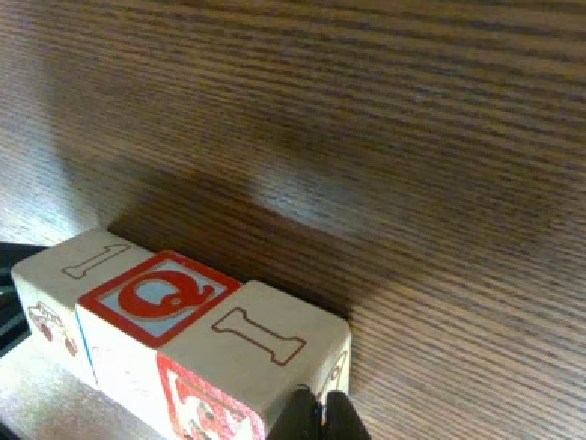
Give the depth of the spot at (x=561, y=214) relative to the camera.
around 7.5 cm
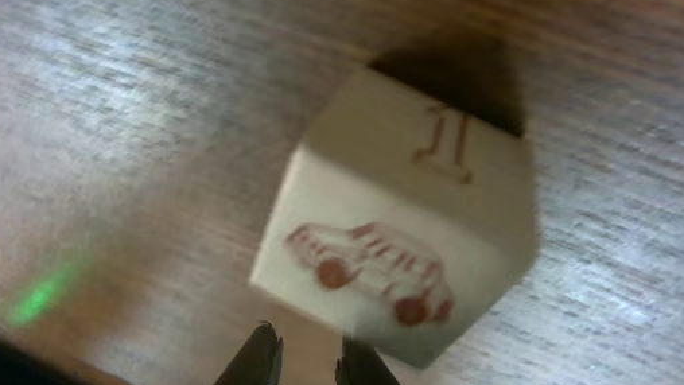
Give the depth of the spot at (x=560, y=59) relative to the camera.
around 6.7 cm
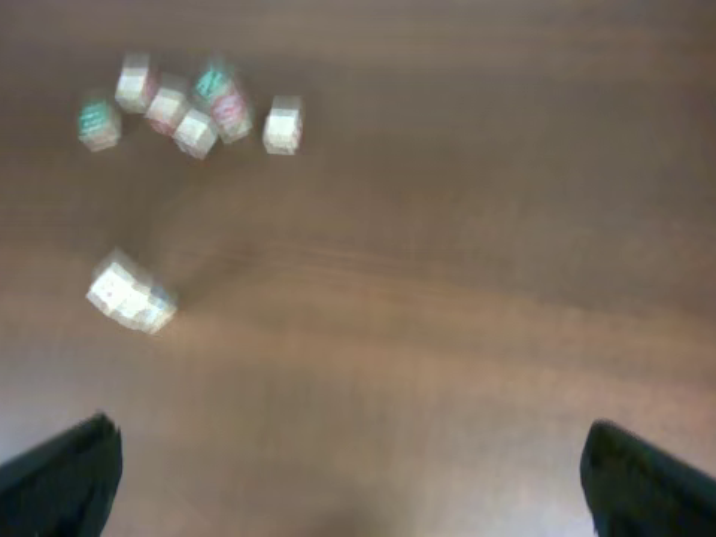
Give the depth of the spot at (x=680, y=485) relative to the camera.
around 7.0 cm
